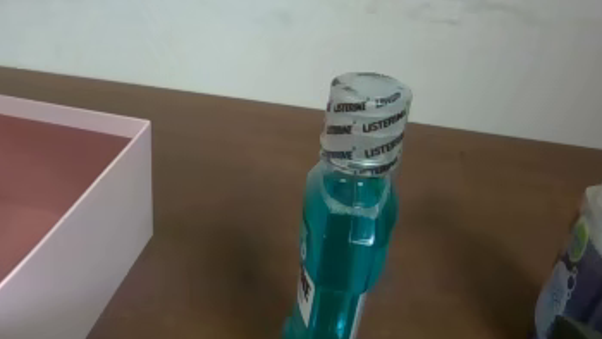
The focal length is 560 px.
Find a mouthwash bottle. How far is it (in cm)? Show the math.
Location: (350, 209)
Endpoints: (299, 249), (384, 262)
Span in pixels = sqrt((384 - 299)^2 + (262 - 249)^2) = 86 px
True span: about 3.4 cm
Depth = focal length * true span / span in pixels = 560 * 3.4 / 86 = 22.1 cm
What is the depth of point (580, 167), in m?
0.548
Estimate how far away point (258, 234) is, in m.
0.420
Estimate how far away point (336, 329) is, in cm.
23.5
